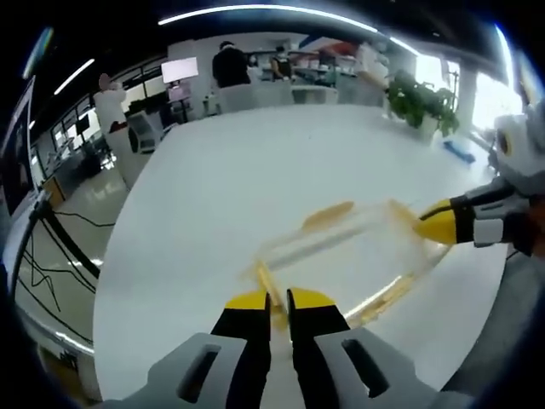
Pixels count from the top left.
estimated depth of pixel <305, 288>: 17.0 centimeters
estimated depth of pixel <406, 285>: 15.5 centimeters
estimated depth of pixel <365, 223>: 23.2 centimeters
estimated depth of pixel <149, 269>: 19.6 centimeters
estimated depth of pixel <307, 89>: 261.4 centimeters
